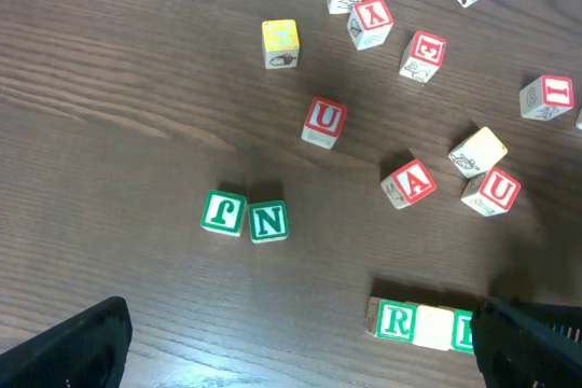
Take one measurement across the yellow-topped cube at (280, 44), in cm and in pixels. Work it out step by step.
Actual span ≈ 3.2 cm
Edge pixels: (262, 44), (299, 44)
Span in pixels = 299 - 262 = 37 px
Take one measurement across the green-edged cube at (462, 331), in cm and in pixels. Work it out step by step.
Actual span ≈ 3.1 cm
Edge pixels: (462, 310), (462, 351)
Span in pixels = 351 - 310 = 41 px
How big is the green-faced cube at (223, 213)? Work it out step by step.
Actual span ≈ 3.1 cm
Edge pixels: (220, 232), (228, 193)
Span in pixels = sqrt((228 - 220)^2 + (232 - 193)^2) = 40 px
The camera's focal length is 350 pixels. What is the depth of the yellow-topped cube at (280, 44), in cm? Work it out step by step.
Depth = focal length * actual span / span in pixels = 350 * 3.2 / 37 = 30.3 cm
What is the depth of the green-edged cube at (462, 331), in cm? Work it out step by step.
Depth = focal length * actual span / span in pixels = 350 * 3.1 / 41 = 26.5 cm
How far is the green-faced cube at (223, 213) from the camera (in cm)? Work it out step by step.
Depth = focal length * actual span / span in pixels = 350 * 3.1 / 40 = 27.1 cm
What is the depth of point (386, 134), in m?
0.330
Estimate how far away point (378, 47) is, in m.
0.348
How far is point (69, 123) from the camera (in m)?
0.306
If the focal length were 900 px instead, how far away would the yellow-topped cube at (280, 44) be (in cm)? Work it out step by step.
Depth = focal length * actual span / span in pixels = 900 * 3.2 / 37 = 77.8 cm
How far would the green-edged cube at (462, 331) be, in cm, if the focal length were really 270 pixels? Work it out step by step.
Depth = focal length * actual span / span in pixels = 270 * 3.1 / 41 = 20.4 cm
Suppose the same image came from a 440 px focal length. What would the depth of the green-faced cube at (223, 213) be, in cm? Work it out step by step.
Depth = focal length * actual span / span in pixels = 440 * 3.1 / 40 = 34.1 cm
